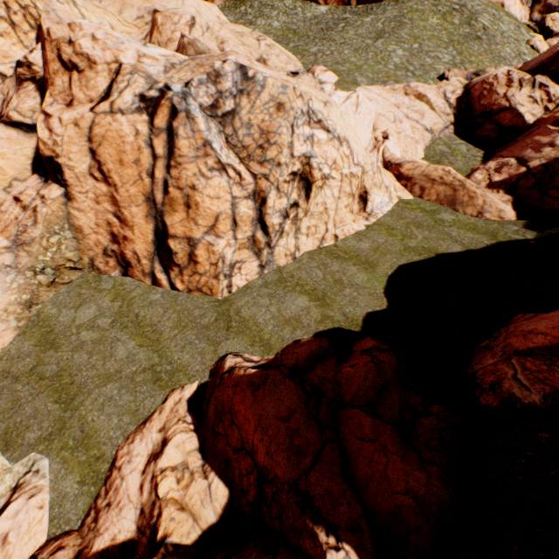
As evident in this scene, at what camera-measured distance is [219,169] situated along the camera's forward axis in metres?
11.0

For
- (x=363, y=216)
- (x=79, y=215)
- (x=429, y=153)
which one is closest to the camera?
(x=79, y=215)

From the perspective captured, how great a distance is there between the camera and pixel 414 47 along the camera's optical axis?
96.3ft

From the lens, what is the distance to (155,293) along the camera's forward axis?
12.5m

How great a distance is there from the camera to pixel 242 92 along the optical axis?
11602mm

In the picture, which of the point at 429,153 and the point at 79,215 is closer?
the point at 79,215

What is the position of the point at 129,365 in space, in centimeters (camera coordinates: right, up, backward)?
(-543, -312, -1013)

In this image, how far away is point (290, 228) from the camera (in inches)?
510

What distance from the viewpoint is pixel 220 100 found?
1147 centimetres

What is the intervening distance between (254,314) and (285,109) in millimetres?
8437

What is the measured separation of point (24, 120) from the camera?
13.6 meters

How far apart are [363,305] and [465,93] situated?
76.5 ft

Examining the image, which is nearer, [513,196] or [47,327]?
[47,327]

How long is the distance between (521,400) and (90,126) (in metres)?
16.7

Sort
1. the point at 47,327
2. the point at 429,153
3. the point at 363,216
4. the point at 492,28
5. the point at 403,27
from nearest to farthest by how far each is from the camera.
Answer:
the point at 47,327, the point at 363,216, the point at 429,153, the point at 403,27, the point at 492,28

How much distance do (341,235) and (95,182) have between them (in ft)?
37.5

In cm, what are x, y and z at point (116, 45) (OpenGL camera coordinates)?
(-684, 981, -1173)

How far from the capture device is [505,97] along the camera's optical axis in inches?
808

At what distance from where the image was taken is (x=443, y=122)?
2264 centimetres

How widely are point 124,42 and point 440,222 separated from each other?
17014 mm

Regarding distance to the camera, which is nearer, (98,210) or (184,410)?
(184,410)

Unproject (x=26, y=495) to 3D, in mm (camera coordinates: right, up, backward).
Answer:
(-6760, -5780, -7473)

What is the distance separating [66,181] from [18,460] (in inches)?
404
